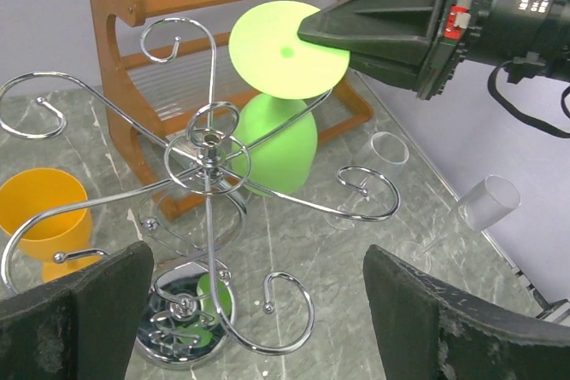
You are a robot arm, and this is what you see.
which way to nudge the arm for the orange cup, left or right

My answer: left.

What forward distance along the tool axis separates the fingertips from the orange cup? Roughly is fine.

About 7 inches along the axis.

